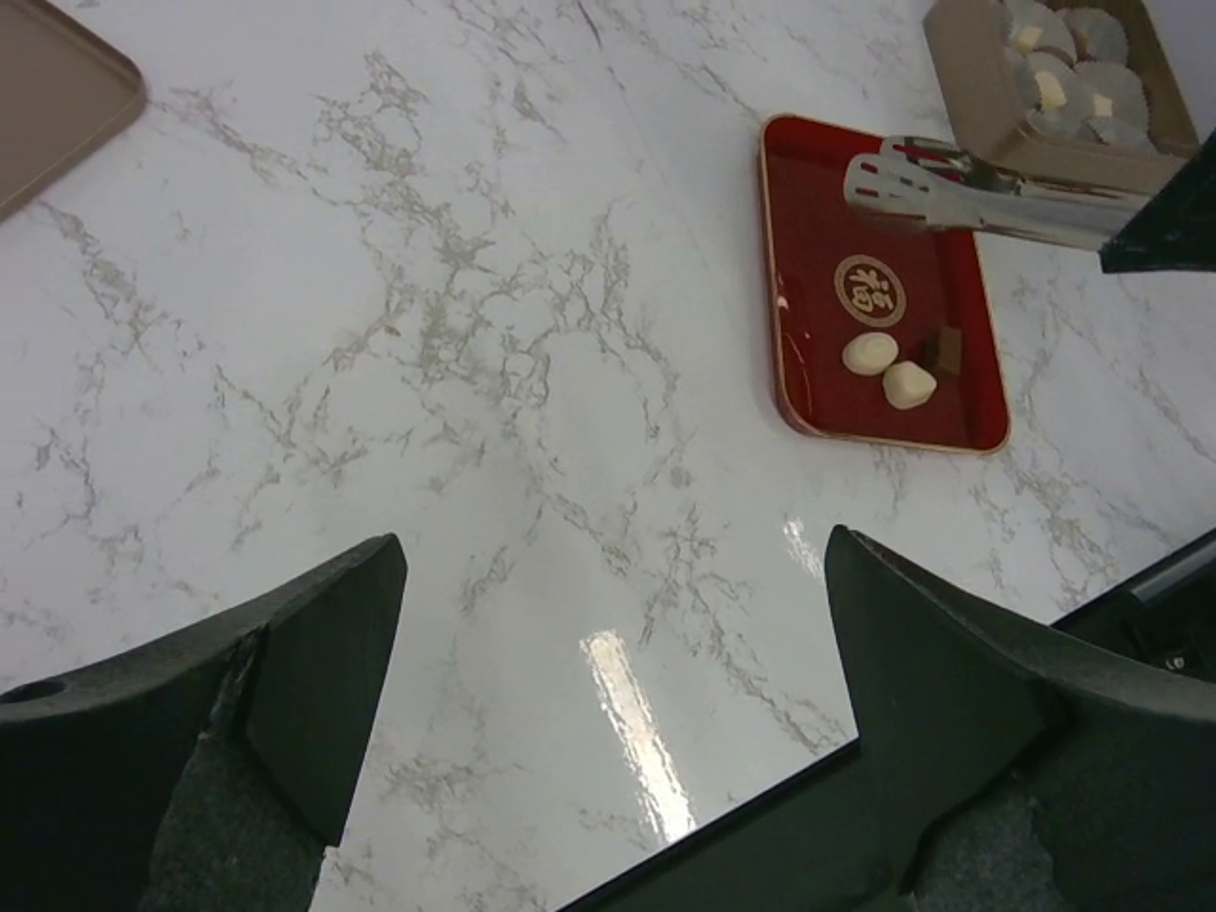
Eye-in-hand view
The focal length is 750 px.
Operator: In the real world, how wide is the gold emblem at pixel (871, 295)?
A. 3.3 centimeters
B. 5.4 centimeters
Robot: B.
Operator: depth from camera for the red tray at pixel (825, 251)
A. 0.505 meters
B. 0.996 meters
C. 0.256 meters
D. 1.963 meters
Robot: A.
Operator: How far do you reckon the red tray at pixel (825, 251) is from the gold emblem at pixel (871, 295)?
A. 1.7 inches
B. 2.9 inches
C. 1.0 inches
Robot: A.
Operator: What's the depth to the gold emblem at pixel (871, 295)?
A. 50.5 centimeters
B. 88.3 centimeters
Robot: A.
